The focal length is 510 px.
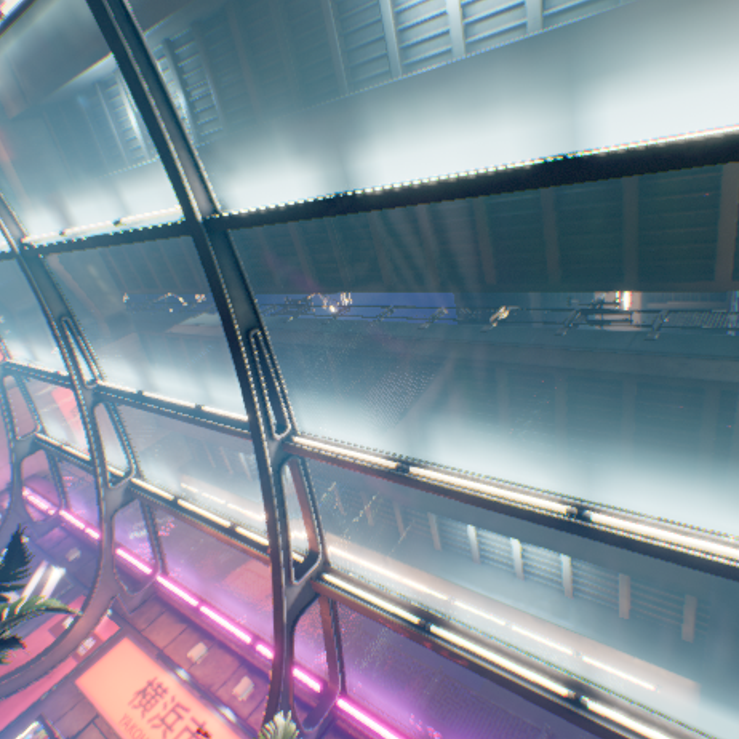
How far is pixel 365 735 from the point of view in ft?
31.2

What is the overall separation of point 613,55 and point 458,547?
56.2 ft

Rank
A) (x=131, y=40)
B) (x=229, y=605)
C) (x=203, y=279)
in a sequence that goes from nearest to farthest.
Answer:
(x=131, y=40)
(x=229, y=605)
(x=203, y=279)

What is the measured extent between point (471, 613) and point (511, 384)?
9.75 m

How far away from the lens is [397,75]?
43.5 feet

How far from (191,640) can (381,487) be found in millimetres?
8490

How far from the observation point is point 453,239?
1497 centimetres

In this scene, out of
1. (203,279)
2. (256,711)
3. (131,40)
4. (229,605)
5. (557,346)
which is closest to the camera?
(131,40)

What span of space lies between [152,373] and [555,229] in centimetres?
2405

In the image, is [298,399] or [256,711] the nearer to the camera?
[256,711]

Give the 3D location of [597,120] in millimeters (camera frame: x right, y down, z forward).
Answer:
(4246, -4618, 10087)

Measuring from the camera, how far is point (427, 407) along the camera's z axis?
18.5m

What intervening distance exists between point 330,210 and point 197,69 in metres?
15.7

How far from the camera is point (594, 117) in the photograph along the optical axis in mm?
10088

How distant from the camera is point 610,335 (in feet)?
50.8

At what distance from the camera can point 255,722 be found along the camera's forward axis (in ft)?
36.3

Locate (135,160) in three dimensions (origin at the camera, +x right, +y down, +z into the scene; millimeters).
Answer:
(-9973, -8782, 21832)

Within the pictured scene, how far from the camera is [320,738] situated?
9.85 m

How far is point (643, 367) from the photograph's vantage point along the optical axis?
13.5 metres

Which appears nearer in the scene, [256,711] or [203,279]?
[256,711]

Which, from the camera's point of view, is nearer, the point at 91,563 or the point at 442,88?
the point at 442,88

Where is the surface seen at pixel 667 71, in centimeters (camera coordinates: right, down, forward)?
(501, -499, 918)

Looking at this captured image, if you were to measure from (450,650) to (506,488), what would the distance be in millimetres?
3007
